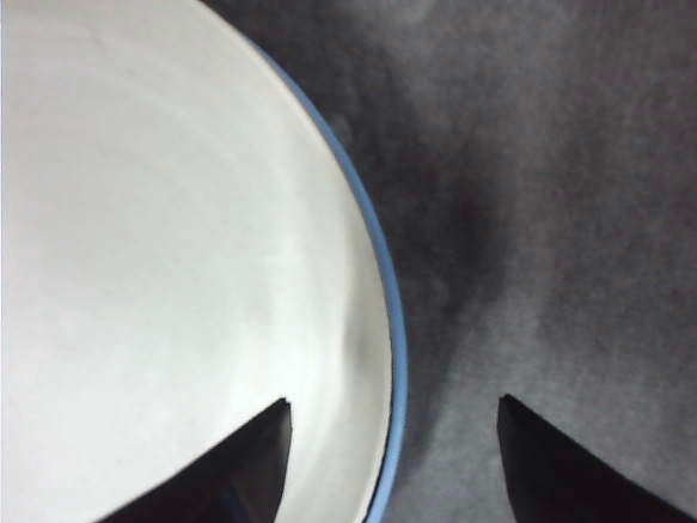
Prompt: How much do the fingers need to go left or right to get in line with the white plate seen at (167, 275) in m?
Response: left 0.068 m

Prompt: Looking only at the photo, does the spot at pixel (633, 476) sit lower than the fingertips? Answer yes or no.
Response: yes

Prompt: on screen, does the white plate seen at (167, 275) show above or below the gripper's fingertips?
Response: above

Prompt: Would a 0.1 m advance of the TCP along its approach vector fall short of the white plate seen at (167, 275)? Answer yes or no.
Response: no

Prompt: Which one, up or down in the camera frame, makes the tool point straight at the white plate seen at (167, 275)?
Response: up

